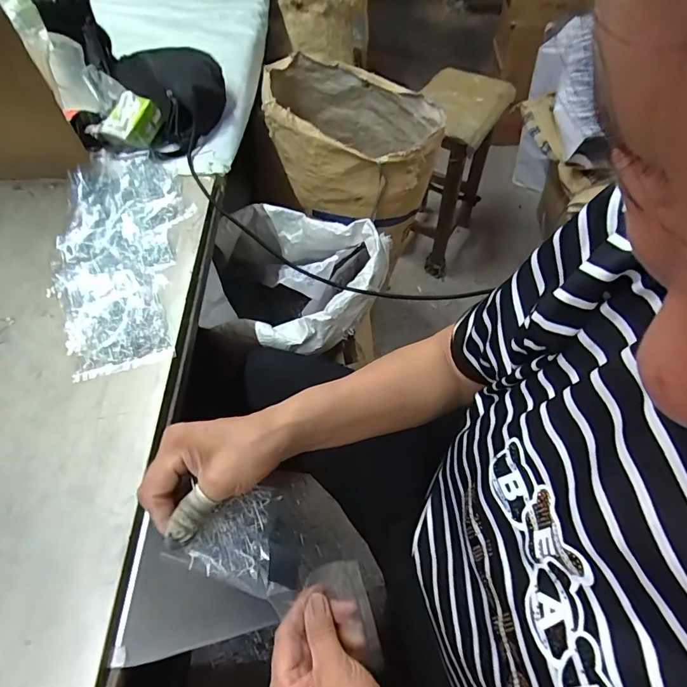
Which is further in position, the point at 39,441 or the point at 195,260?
the point at 195,260

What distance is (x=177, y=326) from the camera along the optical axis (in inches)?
18.92

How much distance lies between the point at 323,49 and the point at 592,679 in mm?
1735

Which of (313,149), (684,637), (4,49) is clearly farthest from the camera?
(313,149)

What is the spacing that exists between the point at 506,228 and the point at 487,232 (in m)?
0.15

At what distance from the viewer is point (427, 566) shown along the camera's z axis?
375 mm

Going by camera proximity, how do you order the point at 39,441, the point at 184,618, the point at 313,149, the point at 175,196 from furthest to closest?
the point at 313,149 → the point at 175,196 → the point at 39,441 → the point at 184,618

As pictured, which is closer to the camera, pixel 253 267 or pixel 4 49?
pixel 4 49

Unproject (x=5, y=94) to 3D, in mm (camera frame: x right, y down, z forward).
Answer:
(-392, -289, 510)

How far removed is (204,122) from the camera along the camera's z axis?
27.18 inches

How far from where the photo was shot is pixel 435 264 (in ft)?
5.30

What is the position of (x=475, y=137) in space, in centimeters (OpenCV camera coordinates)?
(36.0, -56.3, 120.1)

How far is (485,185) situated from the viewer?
2.18 m

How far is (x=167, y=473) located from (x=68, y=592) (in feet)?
0.41

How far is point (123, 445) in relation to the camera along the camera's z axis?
1.299ft

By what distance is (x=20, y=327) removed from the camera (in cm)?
47.8

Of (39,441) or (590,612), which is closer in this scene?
(590,612)

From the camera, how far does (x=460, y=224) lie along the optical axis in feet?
5.77

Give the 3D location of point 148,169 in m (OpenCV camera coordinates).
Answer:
(-0.275, -0.247, 0.622)

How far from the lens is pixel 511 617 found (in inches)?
10.60

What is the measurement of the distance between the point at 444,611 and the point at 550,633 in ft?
0.39

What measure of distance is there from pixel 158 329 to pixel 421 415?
29.0 centimetres

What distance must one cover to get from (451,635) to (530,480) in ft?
0.51
